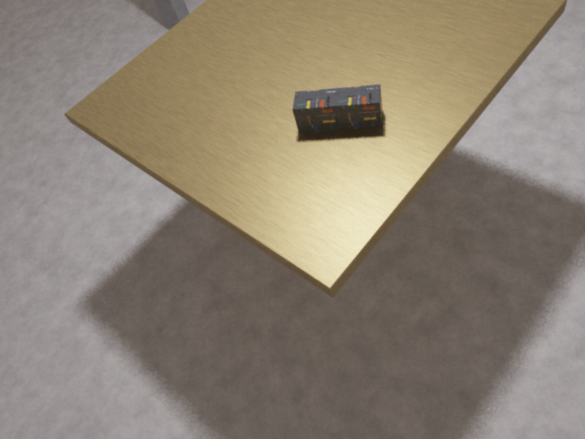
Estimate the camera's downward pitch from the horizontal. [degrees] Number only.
53
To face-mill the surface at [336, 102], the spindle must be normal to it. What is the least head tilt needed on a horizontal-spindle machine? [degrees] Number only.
88
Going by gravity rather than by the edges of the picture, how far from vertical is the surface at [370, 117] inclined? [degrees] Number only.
0
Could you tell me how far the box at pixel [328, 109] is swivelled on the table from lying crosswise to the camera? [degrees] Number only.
7
